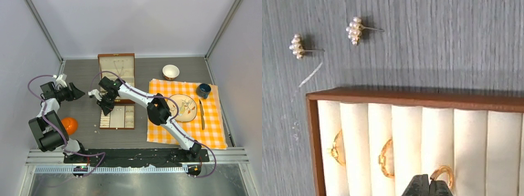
The picture puts pixel (416, 40) at a depth of 18.2 centimetres.
Along the camera's viewing axis, pixel (455, 68) is 17.2 centimetres out.
The camera is separated from the tray @ (475, 98) by 15.9 centimetres.
The distance between the lens and pixel (303, 36) is 21.9 centimetres.
Pixel (444, 29) sits 17.3 centimetres from the camera.
Pixel (507, 57) has a depth from the camera of 15.9 centimetres.
